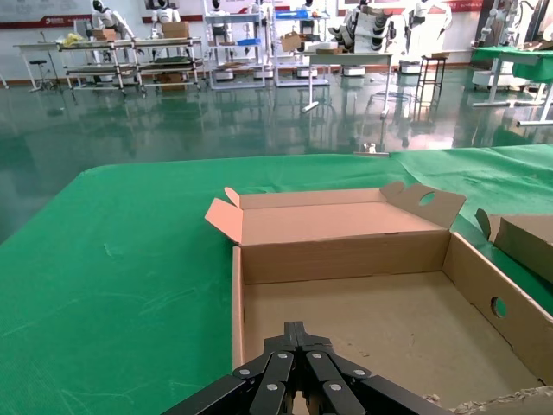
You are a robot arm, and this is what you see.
[request] Point to an empty box.
[reply] x=380, y=312
